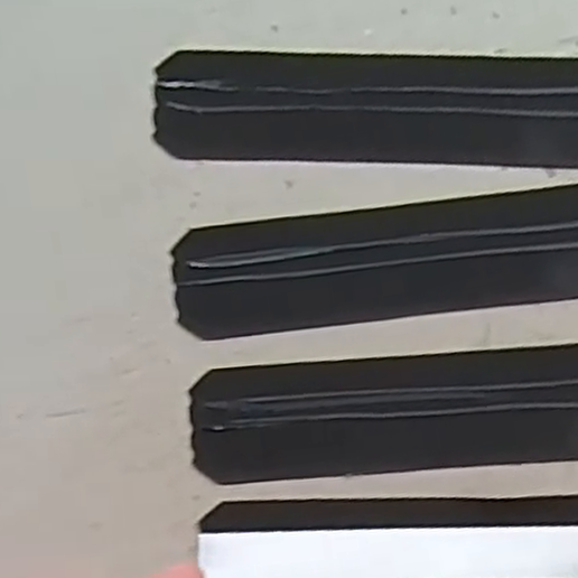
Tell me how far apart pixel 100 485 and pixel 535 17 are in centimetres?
18.4

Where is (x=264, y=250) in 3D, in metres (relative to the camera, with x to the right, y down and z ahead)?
(-0.007, -0.011, 0.251)

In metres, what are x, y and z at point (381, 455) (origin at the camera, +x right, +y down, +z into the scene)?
(0.026, 0.046, 0.238)

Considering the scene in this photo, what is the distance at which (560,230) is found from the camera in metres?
0.250

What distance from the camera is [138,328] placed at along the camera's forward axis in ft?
0.802

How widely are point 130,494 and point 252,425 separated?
39 mm

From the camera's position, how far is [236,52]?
25.7 centimetres

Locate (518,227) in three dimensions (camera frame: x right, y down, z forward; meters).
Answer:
(0.066, -0.017, 0.250)

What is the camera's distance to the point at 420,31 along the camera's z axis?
25.8 cm

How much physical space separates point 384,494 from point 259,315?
0.061m

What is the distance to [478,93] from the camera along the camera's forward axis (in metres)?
0.255

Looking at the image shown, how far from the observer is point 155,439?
0.786ft

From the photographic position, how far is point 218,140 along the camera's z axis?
25.3 cm

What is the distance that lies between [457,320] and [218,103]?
93 millimetres

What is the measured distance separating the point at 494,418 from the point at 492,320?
0.027 m

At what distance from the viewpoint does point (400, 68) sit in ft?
0.842

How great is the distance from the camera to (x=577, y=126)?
253mm
